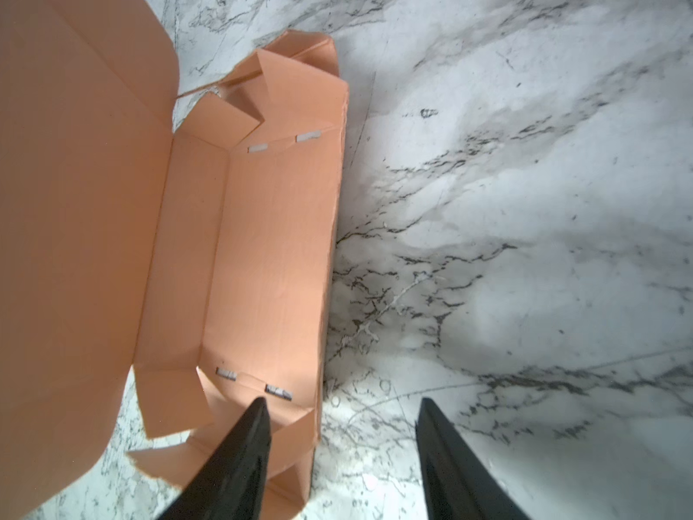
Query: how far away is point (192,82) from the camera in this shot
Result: 0.267 metres or so.
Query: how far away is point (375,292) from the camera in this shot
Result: 0.146 metres or so.
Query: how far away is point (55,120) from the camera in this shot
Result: 0.111 metres or so.
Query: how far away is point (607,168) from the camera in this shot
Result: 0.108 metres or so.
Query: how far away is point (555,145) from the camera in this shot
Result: 0.117 metres or so.
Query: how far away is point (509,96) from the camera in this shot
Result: 0.128 metres or so.
